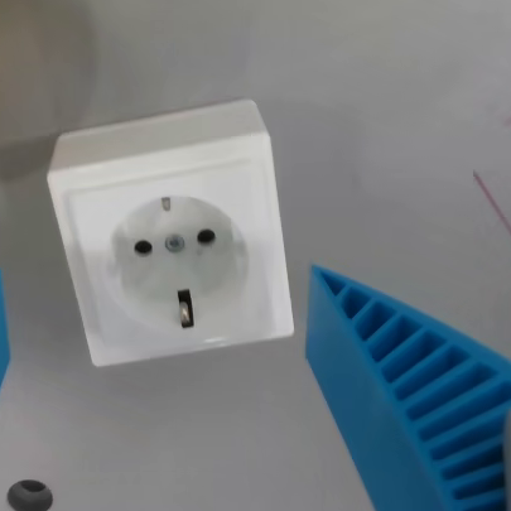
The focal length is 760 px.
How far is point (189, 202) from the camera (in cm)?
22.2
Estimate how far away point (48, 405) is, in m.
0.29
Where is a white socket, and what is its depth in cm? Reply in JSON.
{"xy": [165, 198], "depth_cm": 21.1}
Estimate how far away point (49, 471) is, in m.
0.30
